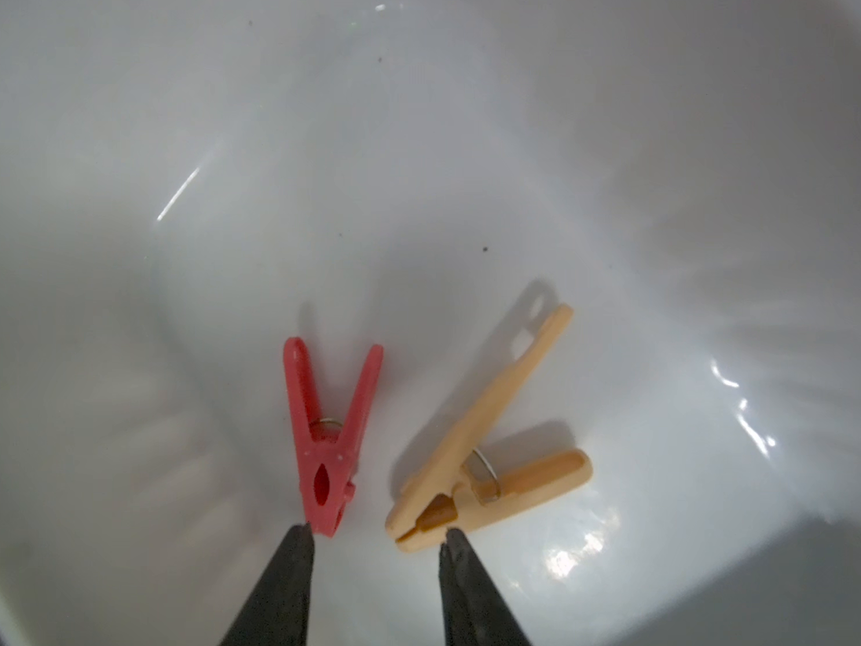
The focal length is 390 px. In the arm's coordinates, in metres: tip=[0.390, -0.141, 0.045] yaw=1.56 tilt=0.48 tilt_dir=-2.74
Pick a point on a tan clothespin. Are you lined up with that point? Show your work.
Tan clothespin: at (460, 446)
Where the gripper would land: (404, 507)
Error right in the image ≈ 0.016 m
Error up in the image ≈ 0.017 m
Image right, in the arm's axes = (cos(yaw), sin(yaw)) = (cos(1.56), sin(1.56)) = (0.011, 1.000)
Image up, in the arm's axes = (-sin(yaw), cos(yaw)) = (-1.000, 0.011)
Move = error right · image right + error up · image up = 0.016 · (0.011, 1.000) + 0.017 · (-1.000, 0.011) = (-0.017, 0.016) m
Target = tip + move = (0.390, -0.141) + (-0.017, 0.016) = (0.373, -0.125) m
Length of the move = √((-0.017)² + 0.016²) = 0.023 m
Lined up (within 0.02 m)? 0.023 ≥ 0.02, so no
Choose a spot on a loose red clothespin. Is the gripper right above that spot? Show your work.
Loose red clothespin: at (329, 442)
Where the gripper would land: (404, 507)
Error right in the image ≈ -0.023 m
Error up in the image ≈ 0.017 m
Image right, in the arm's axes = (cos(yaw), sin(yaw)) = (cos(1.56), sin(1.56)) = (0.011, 1.000)
Image up, in the arm's axes = (-sin(yaw), cos(yaw)) = (-1.000, 0.011)
Move = error right · image right + error up · image up = -0.023 · (0.011, 1.000) + 0.017 · (-1.000, 0.011) = (-0.017, -0.023) m
Target = tip + move = (0.390, -0.141) + (-0.017, -0.023) = (0.373, -0.164) m
Length of the move = √((-0.017)² + (-0.023)²) = 0.029 m
Lined up (within 0.02 m)? 0.029 ≥ 0.02, so no
